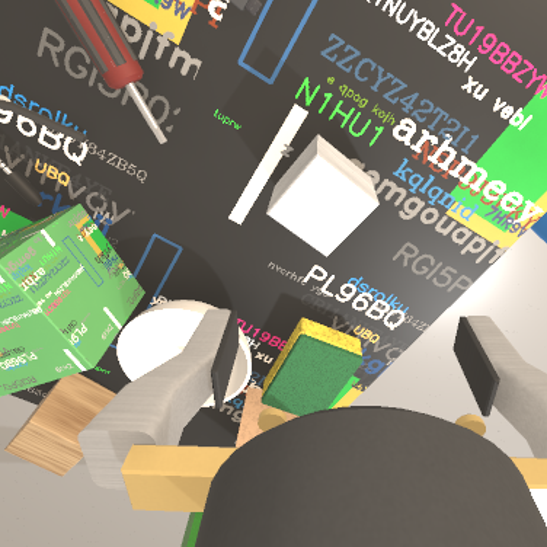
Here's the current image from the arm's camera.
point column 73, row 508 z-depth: 2.154 m.
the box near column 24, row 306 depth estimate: 0.247 m.
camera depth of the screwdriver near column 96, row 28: 0.205 m.
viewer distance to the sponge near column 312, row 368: 0.333 m.
